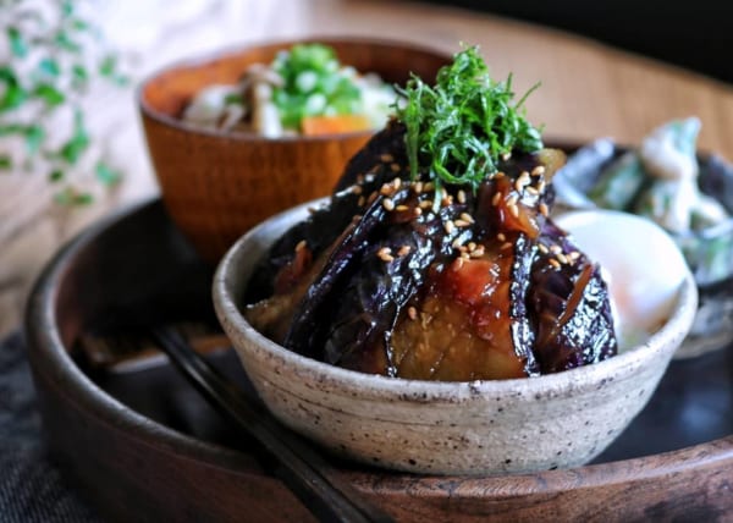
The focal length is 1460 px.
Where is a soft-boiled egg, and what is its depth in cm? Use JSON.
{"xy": [630, 268], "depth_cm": 48.3}
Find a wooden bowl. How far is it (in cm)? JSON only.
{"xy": [243, 160], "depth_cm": 57.9}
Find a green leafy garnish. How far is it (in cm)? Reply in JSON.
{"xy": [463, 122], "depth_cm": 46.8}
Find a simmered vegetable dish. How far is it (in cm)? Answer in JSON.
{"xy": [440, 249], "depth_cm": 45.1}
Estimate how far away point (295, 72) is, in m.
0.647
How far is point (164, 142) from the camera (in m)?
0.596
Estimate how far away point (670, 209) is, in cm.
56.9
